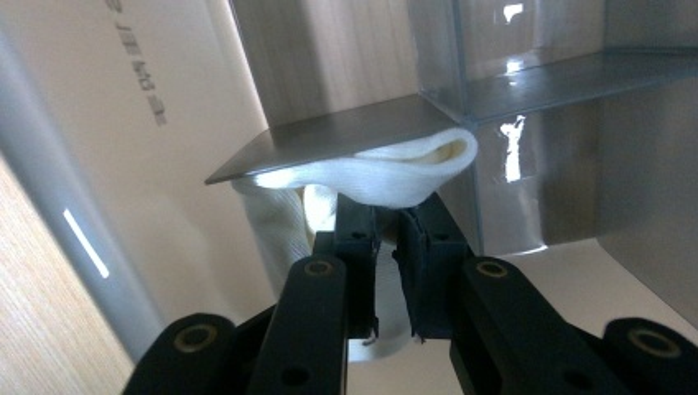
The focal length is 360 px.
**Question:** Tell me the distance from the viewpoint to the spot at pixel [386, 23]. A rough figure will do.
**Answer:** About 0.11 m.

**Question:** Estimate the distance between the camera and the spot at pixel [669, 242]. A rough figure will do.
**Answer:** Depth: 0.11 m.

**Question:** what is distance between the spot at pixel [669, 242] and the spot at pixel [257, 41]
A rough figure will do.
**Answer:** Roughly 0.14 m.

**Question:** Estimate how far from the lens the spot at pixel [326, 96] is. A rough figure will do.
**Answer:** 0.12 m or so.

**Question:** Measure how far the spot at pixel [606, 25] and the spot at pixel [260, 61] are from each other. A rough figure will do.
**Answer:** The distance is about 0.11 m.

